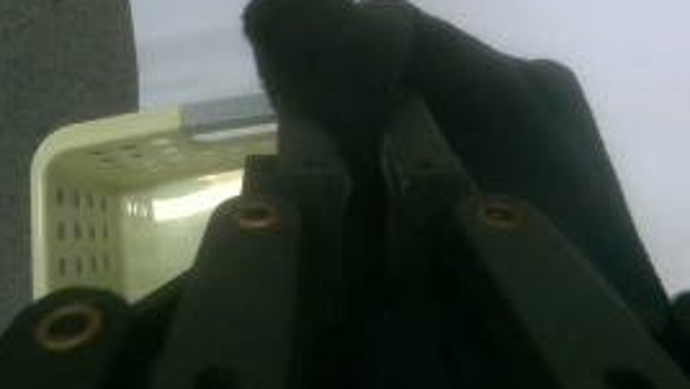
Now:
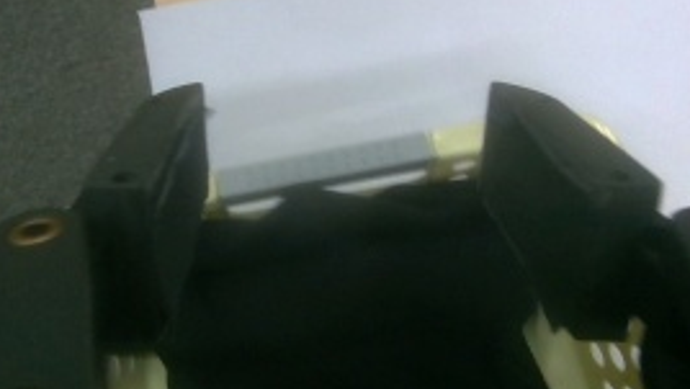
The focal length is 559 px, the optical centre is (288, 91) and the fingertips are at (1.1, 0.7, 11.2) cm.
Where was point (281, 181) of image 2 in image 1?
[251, 114]
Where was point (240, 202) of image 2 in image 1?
[207, 131]
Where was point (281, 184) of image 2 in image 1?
[250, 116]
